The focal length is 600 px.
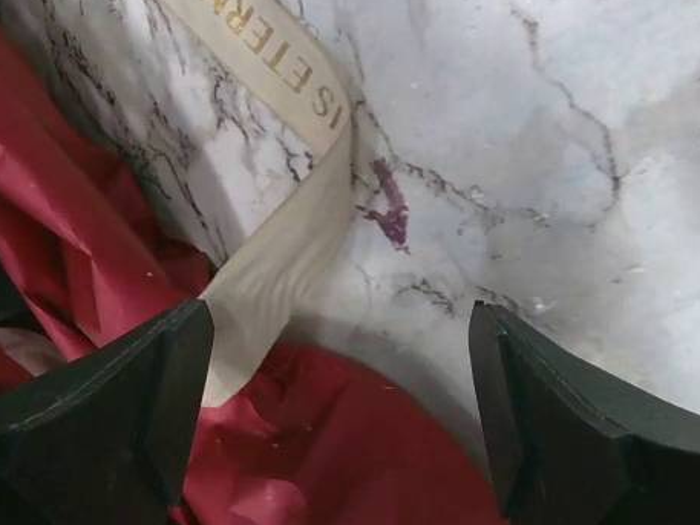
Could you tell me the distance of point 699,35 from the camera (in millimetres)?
132

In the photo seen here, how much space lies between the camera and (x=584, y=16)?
0.140 metres

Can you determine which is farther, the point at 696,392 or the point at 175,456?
the point at 696,392

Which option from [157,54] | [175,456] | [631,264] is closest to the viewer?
[175,456]

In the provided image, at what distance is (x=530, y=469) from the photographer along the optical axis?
0.102m

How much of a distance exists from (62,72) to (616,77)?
0.180 meters

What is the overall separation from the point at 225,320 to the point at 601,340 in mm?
102

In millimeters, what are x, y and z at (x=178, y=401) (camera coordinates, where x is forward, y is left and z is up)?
(126, 35, -29)

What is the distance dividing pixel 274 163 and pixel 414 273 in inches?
2.16

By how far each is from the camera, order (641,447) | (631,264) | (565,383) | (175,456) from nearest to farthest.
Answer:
(641,447) < (565,383) < (175,456) < (631,264)

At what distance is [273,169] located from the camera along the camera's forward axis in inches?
7.38

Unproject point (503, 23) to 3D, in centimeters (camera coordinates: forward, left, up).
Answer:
(14.8, -3.9, 6.0)

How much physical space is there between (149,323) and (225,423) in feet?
0.203

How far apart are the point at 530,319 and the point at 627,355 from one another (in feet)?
0.089

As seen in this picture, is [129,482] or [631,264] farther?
[631,264]

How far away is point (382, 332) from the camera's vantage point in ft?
0.623

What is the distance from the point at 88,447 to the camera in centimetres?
8.6

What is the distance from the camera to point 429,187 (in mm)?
169

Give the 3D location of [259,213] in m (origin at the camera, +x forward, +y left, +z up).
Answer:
(0.195, 0.029, 0.016)

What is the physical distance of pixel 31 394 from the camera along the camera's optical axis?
89mm

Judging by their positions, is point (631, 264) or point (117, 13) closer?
point (631, 264)

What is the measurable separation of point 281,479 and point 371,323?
0.185 feet

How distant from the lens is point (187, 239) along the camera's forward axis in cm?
21.0
